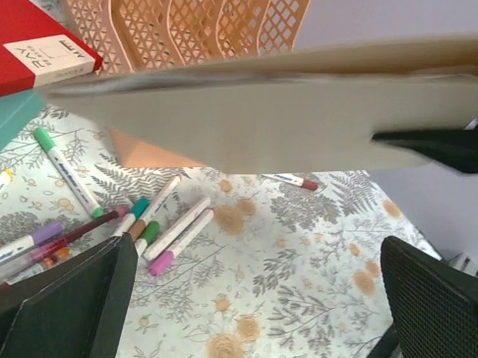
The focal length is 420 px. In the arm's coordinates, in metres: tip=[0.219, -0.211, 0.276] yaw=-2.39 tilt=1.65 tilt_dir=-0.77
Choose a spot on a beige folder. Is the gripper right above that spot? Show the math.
Beige folder: pixel (286, 119)
Where the gripper would land: below the image
Error right in the image ≈ 0.030 m
Error up in the image ≈ 0.114 m
Image right, in the arm's axes = (cos(yaw), sin(yaw)) = (cos(-2.39), sin(-2.39)) = (-0.731, -0.683)
Image up, in the arm's axes = (-sin(yaw), cos(yaw)) = (0.683, -0.731)
Move = error right × image right + error up × image up = 0.030 × (-0.731, -0.683) + 0.114 × (0.683, -0.731) = (0.056, -0.104) m
Goal = tip + move = (0.219, -0.211) + (0.056, -0.104) = (0.275, -0.315) m
Distance to move = √(0.056² + (-0.104)²) = 0.118 m
Lined up (within 0.02 m)? 0.118 ≥ 0.02, so no
